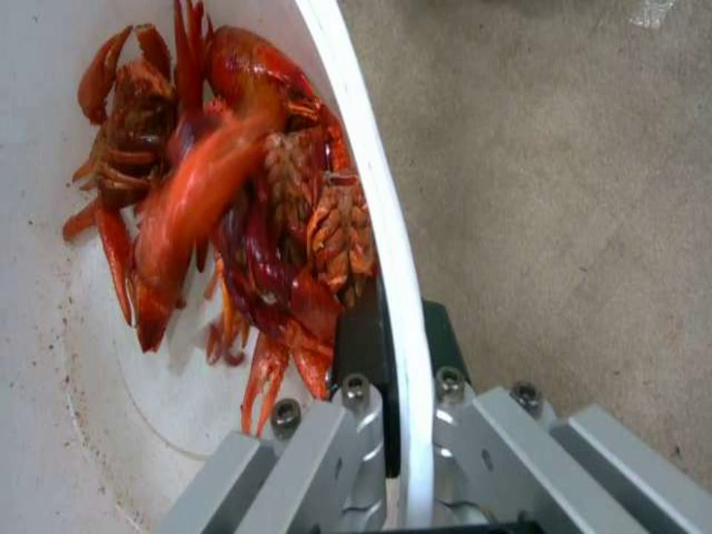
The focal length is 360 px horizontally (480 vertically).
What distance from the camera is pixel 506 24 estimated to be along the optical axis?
62.4 cm

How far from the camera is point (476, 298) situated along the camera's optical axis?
69.9 cm

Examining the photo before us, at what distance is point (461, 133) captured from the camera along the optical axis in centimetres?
67.0

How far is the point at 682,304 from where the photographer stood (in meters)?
0.605

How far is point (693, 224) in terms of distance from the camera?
0.586 meters

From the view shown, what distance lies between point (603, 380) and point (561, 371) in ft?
0.225

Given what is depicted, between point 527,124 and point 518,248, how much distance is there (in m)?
0.165

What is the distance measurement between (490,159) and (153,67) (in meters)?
0.599

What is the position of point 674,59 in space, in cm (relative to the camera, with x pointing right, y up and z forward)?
(49.7, 24.8, 56.2)

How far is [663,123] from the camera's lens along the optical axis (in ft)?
1.889

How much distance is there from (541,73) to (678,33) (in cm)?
19.0

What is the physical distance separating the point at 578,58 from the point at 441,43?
0.227 metres

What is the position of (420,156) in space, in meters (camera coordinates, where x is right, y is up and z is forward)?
(0.125, 0.166, 0.697)

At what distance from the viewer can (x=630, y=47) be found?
575 millimetres

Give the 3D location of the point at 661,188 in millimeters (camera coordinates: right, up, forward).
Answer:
(502, 102, 589)

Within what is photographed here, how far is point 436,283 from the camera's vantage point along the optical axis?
2.365 ft

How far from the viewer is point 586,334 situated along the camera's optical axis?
646mm

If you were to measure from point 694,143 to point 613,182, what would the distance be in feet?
0.372
